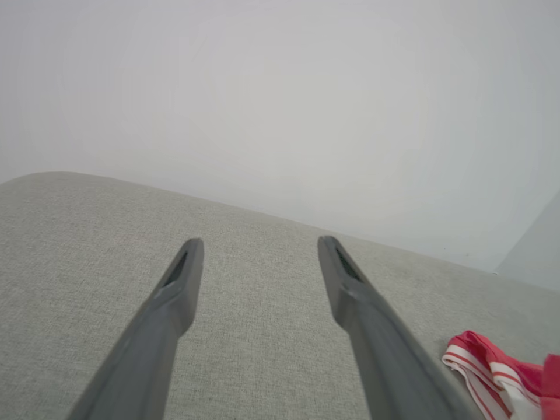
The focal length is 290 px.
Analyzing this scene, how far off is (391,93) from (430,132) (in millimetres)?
119

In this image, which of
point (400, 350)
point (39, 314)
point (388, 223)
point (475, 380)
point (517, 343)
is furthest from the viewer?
point (388, 223)

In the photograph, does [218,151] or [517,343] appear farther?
[218,151]

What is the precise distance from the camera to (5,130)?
50.0 cm

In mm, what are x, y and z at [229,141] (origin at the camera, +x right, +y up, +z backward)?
(-98, 134, -552)

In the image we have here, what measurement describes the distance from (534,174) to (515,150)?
0.086 metres

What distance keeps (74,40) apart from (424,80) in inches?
24.43

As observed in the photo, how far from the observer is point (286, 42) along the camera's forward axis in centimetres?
48.3

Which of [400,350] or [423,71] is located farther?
[423,71]

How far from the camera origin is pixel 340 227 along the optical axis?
66.9 centimetres

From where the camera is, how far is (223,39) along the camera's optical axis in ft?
1.543

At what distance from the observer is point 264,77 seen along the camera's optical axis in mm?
506

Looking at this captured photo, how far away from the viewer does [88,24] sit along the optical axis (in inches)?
17.24

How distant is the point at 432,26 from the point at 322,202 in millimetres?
374

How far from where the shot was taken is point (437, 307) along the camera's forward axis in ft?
1.192

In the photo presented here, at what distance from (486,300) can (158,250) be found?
1.453 feet

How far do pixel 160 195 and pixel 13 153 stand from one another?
36.6 centimetres

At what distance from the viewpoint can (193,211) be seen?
1.329 ft

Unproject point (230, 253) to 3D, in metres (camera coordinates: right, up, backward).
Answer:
(-0.058, -0.050, -0.336)

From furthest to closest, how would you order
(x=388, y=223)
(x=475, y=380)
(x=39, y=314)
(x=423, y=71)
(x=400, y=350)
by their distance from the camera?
(x=388, y=223), (x=423, y=71), (x=475, y=380), (x=39, y=314), (x=400, y=350)

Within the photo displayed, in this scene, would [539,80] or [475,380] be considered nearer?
[475,380]

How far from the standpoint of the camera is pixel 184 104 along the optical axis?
51.3 cm

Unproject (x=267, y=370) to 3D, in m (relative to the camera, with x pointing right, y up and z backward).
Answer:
(-0.010, -0.123, -0.225)
